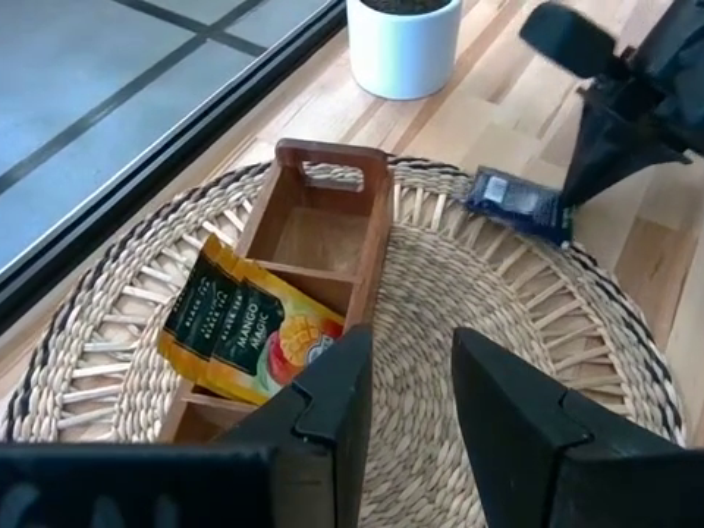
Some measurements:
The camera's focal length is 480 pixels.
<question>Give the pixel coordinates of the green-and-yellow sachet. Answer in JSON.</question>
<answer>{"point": [250, 323]}</answer>
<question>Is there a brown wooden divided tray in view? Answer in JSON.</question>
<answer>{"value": true}</answer>
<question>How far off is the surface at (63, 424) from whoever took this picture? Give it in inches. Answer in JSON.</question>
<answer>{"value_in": 10.6}</answer>
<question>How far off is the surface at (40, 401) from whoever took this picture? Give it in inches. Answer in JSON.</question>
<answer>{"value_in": 10.9}</answer>
